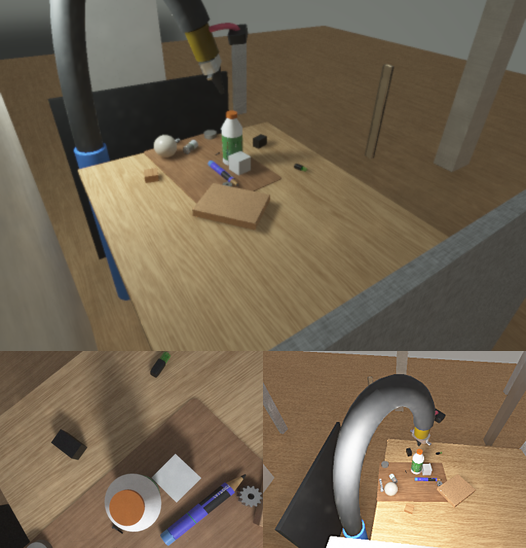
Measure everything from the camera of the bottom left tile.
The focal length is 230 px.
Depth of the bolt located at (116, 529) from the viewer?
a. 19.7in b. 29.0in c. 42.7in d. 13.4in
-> d
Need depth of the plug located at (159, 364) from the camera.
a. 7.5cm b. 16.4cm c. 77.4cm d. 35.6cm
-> d
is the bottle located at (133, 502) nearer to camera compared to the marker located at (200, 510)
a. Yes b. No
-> a
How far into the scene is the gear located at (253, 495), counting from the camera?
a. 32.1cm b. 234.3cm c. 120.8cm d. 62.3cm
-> a
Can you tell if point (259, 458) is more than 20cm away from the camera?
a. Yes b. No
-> a
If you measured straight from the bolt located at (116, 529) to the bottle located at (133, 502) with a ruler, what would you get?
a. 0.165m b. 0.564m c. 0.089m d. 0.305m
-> a
